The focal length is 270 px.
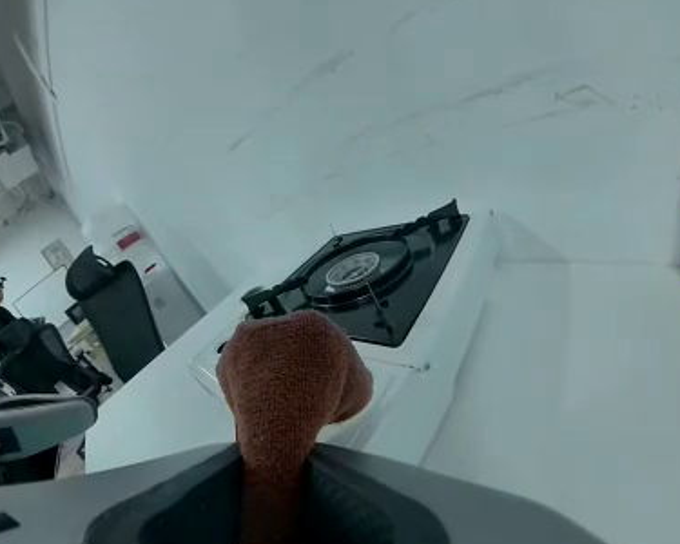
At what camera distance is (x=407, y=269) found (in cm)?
27.9

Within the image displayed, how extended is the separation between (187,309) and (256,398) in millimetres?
1613

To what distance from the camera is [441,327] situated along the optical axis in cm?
20.1

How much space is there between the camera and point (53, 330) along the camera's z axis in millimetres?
1147

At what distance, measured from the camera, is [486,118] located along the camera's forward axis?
0.942ft

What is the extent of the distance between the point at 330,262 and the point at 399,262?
11.9 cm

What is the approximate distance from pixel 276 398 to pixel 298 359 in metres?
0.016

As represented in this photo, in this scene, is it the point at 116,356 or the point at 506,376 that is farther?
the point at 116,356

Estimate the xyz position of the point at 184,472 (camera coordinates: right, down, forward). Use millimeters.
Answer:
(-43, 58, 57)

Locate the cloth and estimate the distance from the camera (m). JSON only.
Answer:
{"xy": [283, 390], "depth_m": 0.088}

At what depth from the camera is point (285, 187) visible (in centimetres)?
52.7

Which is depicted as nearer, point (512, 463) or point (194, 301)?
point (512, 463)

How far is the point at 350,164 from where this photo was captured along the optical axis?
1.381 ft

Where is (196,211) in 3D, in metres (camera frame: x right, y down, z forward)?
(-0.449, -0.208, 0.799)

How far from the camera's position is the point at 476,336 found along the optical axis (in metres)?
0.277

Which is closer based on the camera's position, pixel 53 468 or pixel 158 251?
pixel 53 468

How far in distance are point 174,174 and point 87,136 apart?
0.958 metres

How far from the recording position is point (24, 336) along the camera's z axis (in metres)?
0.948
